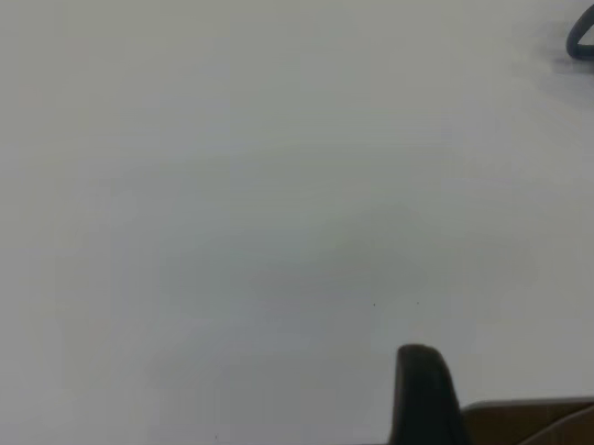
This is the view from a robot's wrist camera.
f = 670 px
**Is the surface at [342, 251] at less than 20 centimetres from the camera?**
no

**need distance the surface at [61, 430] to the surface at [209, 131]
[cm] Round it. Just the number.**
26

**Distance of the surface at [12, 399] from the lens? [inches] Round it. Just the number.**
19

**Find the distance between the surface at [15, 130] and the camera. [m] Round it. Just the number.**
0.57

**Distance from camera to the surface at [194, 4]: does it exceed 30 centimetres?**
yes

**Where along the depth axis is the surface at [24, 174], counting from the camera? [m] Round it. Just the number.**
0.55

